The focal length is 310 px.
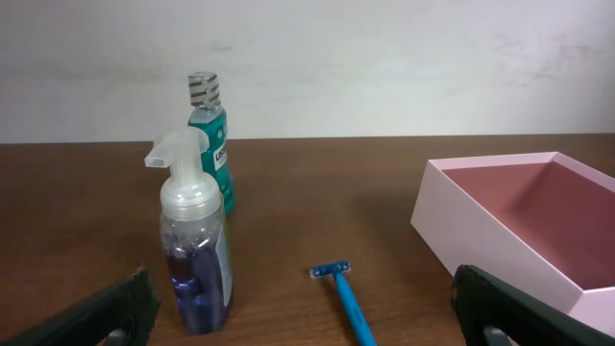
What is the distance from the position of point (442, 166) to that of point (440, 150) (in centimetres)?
27.0

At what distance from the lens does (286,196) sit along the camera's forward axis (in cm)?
44.6

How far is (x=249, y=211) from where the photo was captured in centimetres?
41.0

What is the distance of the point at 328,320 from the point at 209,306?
0.343 feet

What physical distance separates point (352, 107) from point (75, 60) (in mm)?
486

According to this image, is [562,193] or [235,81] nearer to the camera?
[562,193]

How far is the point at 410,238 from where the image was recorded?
379 millimetres

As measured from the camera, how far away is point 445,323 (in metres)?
0.280

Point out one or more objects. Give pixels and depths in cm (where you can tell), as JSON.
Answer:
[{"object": "pump bottle", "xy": [197, 252], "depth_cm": 21.9}, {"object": "mouthwash bottle", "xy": [211, 144]}, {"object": "razor", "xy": [346, 300], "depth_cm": 28.1}]

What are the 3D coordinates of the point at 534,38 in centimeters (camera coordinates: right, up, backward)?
(45.3, 26.9, -61.7)

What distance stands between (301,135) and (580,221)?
45.4cm

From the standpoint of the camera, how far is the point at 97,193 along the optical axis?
42.9cm

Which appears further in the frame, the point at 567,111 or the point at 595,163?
the point at 567,111

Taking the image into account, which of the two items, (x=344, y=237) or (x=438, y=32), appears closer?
(x=344, y=237)

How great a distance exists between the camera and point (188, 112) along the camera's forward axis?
0.576 metres

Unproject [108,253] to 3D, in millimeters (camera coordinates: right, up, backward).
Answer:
(-216, -86, -333)

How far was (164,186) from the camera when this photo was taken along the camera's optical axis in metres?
0.212

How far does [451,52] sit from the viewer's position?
0.603 meters
